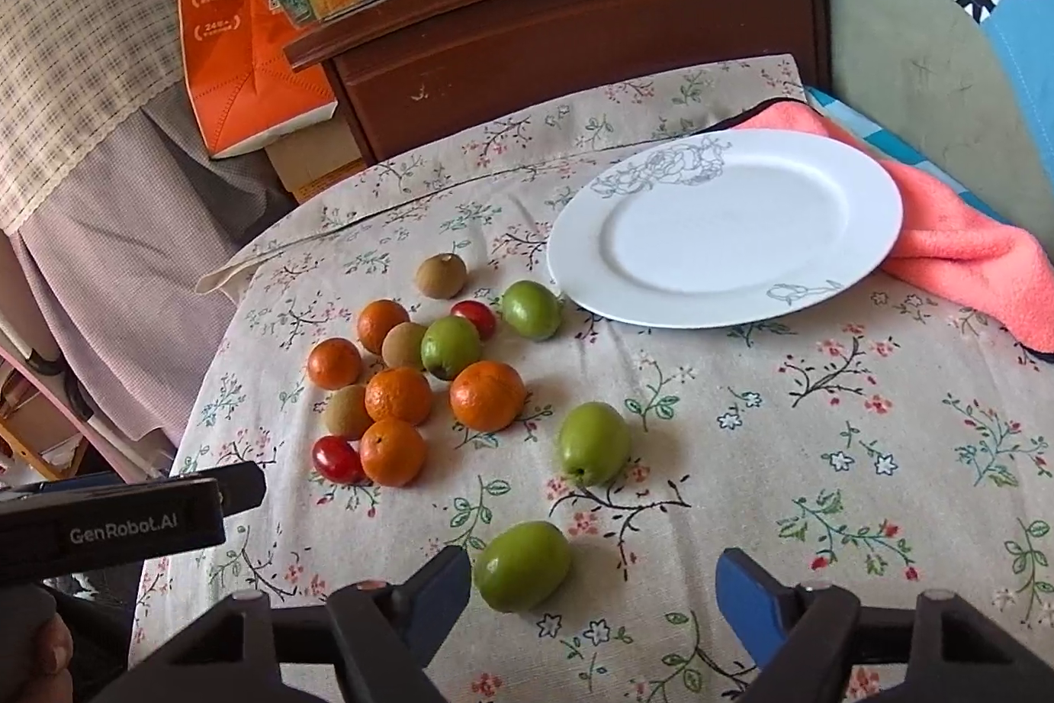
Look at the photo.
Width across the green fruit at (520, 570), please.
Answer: Around 1.4 in, I'd say.
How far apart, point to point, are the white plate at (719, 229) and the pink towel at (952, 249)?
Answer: ~5.1 in
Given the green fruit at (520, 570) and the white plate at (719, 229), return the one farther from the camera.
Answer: I'd go with the white plate.
